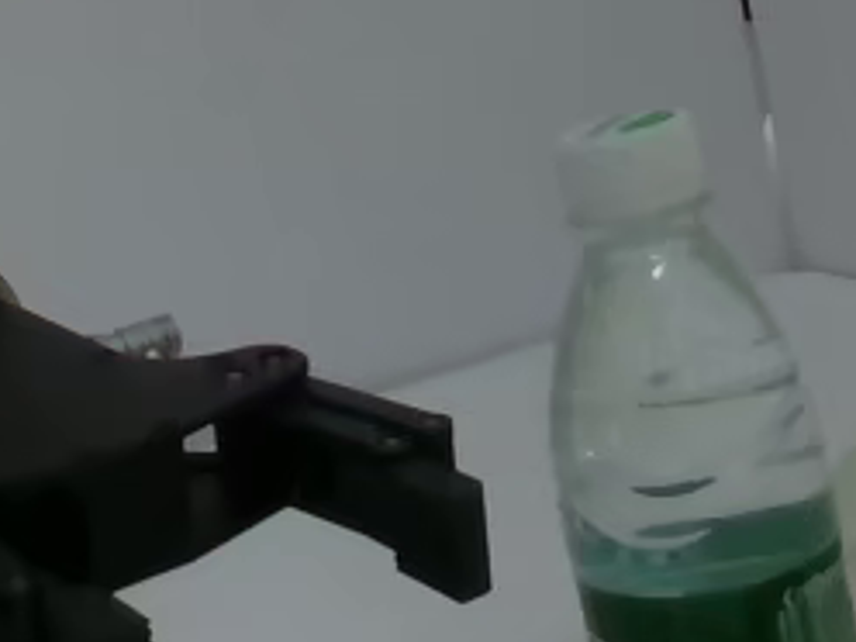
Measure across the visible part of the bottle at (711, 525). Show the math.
Physical size ≈ 5.7 cm
Opposite edges: (569, 551), (833, 503)
Size in pixels = √((833 - 569)² + (551 - 503)²) = 268 px
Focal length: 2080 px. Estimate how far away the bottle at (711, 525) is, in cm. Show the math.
Depth = focal length · physical size / size in pixels = 2080 · 5.7 / 268 = 44.2 cm
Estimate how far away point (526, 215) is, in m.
0.949
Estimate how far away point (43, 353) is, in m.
0.410
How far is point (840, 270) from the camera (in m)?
0.955
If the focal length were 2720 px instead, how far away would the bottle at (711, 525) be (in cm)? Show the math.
Depth = focal length · physical size / size in pixels = 2720 · 5.7 / 268 = 57.9 cm
